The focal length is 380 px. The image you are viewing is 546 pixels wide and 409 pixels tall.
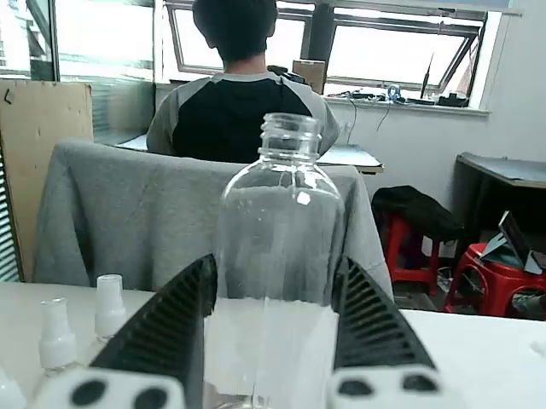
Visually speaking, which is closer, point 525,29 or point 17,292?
point 17,292

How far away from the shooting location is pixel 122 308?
0.320 m

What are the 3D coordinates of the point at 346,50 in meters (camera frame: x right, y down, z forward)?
(0.419, -0.981, 2.451)

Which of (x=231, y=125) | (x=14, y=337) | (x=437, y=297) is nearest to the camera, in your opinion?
(x=14, y=337)

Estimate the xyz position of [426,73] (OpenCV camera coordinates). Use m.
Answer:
(0.942, -0.847, 2.489)

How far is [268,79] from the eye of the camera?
87.9 cm

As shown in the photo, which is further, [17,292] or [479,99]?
[479,99]

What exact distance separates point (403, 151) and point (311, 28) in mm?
962

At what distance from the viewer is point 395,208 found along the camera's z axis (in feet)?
6.921

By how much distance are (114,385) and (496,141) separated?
2.883 metres

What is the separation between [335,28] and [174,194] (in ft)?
7.170

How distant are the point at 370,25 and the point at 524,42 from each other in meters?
0.951

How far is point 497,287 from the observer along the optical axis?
5.372 feet

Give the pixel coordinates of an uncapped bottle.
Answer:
(281, 214)

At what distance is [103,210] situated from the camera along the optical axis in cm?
62.1

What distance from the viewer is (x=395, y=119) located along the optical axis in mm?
2472

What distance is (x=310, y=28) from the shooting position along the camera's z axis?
2.351m

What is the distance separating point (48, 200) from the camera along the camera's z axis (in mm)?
629
